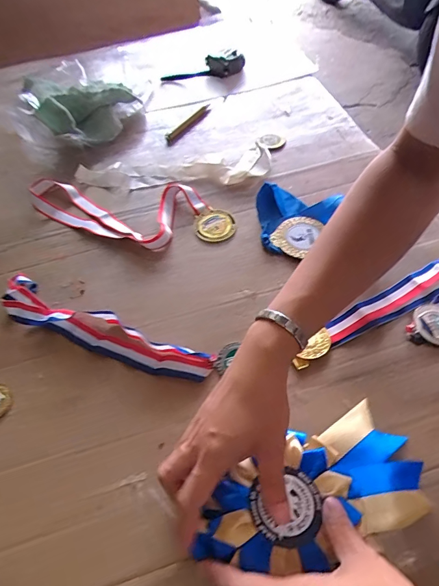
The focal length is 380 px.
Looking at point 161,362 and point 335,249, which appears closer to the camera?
point 335,249

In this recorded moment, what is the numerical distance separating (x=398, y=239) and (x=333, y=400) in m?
0.171

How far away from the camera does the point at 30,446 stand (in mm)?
379

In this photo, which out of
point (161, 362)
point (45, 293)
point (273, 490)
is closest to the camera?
point (273, 490)

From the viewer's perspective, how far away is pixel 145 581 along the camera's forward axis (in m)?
0.314

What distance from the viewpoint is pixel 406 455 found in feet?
1.159

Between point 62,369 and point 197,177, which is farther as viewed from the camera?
point 197,177

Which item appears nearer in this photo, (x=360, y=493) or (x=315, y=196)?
(x=360, y=493)

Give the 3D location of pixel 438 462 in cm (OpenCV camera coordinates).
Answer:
(20.1, 15.6, 35.0)

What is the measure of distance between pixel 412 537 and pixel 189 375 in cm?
24.2

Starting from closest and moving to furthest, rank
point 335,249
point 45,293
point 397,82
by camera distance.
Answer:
point 335,249 < point 45,293 < point 397,82

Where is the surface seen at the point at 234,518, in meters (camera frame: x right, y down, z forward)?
(0.012, 0.181, 0.307)

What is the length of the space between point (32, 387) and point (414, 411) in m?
0.401

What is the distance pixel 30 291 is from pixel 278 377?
1.098ft

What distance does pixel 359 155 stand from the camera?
0.598 m

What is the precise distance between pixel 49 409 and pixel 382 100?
7.528 feet

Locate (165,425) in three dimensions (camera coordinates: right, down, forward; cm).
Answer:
(-5.5, 13.3, 38.4)

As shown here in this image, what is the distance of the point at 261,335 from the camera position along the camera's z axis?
0.322 m

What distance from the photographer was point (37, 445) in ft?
1.240

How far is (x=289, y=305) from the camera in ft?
1.070

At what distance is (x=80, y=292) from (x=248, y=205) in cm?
26.2

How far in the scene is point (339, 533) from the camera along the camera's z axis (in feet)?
0.930

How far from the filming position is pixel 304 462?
33.9 centimetres
